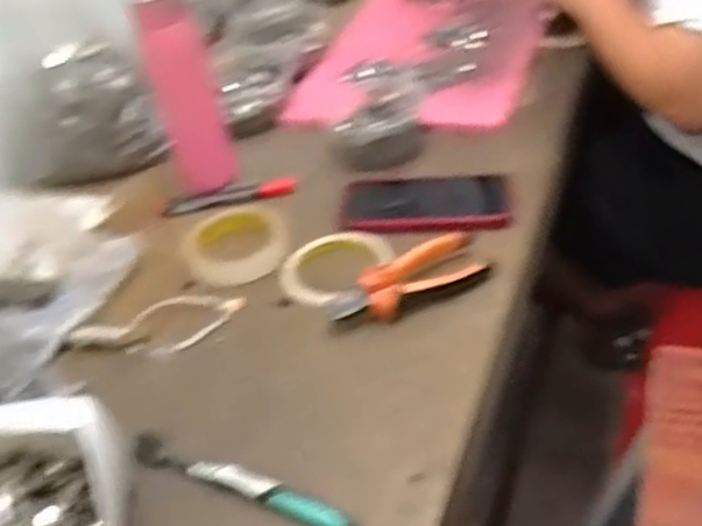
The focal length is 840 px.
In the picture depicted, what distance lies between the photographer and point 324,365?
0.67 metres

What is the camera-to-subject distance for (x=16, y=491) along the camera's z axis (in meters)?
0.55

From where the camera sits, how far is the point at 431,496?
560 millimetres

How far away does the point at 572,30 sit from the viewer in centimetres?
103.8

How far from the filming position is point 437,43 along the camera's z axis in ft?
3.48

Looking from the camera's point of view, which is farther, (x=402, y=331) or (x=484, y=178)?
(x=484, y=178)

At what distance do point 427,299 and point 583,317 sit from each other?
829 mm

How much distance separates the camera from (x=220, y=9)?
116.3 cm

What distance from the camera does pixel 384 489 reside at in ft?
1.86

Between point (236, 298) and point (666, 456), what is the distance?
0.37m

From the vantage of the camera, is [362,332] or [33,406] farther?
[362,332]

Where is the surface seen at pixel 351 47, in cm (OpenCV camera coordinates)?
(0.0, -27.9, 108.6)

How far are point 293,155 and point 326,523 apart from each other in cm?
47.3

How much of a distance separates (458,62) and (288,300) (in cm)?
44.6

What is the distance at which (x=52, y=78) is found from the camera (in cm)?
88.8

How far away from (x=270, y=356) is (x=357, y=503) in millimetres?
163

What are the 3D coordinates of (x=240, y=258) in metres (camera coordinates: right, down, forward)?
(-0.104, -0.004, 0.784)

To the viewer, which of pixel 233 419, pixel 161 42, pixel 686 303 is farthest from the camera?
pixel 686 303

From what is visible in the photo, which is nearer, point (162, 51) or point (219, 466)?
point (219, 466)

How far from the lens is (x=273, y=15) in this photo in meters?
1.14

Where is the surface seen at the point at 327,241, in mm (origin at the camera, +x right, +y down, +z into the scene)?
(-21, -20, 770)

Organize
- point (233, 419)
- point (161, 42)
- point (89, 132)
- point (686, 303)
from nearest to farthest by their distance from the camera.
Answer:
point (233, 419), point (161, 42), point (89, 132), point (686, 303)

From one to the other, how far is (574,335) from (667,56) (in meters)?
0.73
